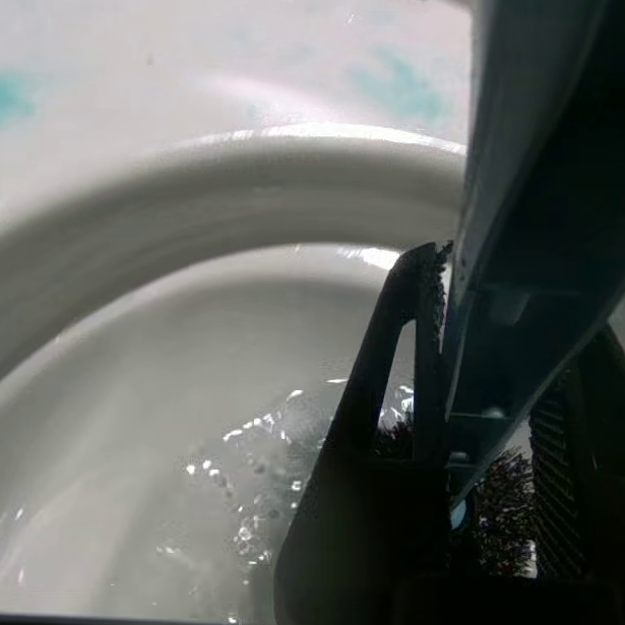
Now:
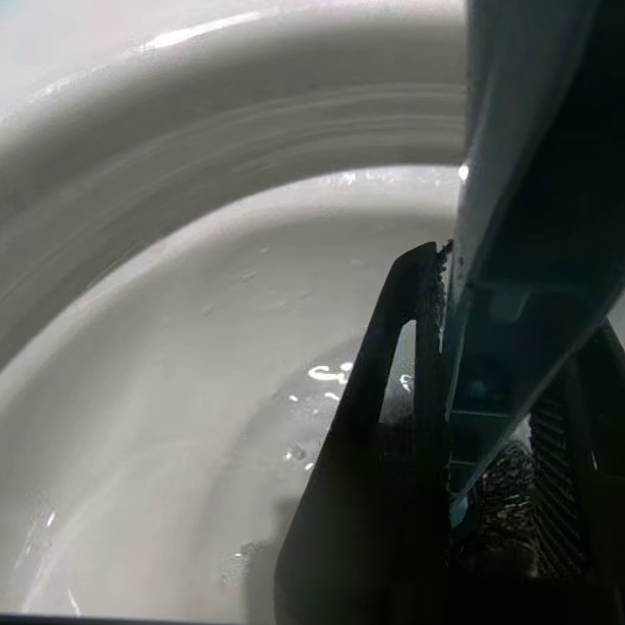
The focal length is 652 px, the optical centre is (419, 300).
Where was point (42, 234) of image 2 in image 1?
[36, 286]
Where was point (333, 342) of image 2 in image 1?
[272, 386]
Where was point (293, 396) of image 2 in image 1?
[233, 429]
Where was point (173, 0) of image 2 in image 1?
[154, 123]
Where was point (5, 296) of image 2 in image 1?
[1, 332]
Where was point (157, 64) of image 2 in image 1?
[136, 170]
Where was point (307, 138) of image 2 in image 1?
[257, 223]
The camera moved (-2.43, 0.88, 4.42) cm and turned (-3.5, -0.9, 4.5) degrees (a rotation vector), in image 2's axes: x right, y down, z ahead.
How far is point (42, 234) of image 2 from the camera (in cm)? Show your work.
Match in image 1: (36, 286)
Lens distortion: small
Without the rotation = (36, 286) rotated by (3.5, 0.9, -4.5) degrees = (48, 276)
Shift in y = 276 - 234 = 42 px
Pixels from centre = 276 - 300 = -24 px
Depth = (focal length · move down - pixels from centre · move ahead) / shift = (652 · 0.88 - (-24) · 4.42) / 42 = (573.76 - (-106.08)) / 42 = 679.84 / 42 = 16.2 cm
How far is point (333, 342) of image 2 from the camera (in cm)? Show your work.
Match in image 1: (272, 386)
Lens distortion: small
Without the rotation = (272, 386) rotated by (3.5, 0.9, -4.5) degrees = (289, 356)
Shift in x = 289 - 333 = -44 px
Pixels from centre = 289 - 419 = -130 px
Depth = (focal length · move right - pixels from centre · move ahead) / shift = (652 · (-2.43) - (-130) · 4.42) / (-44) = (-1584.36 - (-574.6)) / (-44) = -1009.76 / (-44) = 22.9 cm
